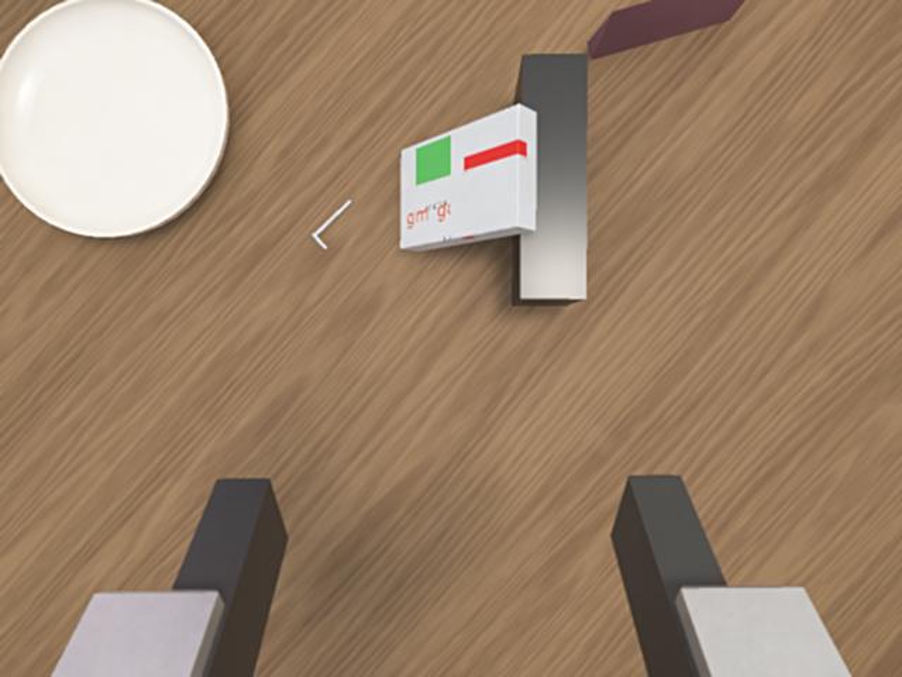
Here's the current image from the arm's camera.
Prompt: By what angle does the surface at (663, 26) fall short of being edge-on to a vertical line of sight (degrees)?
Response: 0°

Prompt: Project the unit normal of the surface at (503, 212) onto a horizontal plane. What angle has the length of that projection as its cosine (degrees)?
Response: 46°

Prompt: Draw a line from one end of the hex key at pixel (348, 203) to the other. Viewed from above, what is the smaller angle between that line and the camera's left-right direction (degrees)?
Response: 44°

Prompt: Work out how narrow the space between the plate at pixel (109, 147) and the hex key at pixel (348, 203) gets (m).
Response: 0.070 metres

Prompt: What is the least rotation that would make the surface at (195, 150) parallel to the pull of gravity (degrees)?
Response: 90°

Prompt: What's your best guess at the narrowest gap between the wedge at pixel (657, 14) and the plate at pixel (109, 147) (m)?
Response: 0.233 metres

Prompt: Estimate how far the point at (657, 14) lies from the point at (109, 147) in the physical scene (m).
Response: 0.354 metres

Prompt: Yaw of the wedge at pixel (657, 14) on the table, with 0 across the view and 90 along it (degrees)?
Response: 15°

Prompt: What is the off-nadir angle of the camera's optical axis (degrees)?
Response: 2°

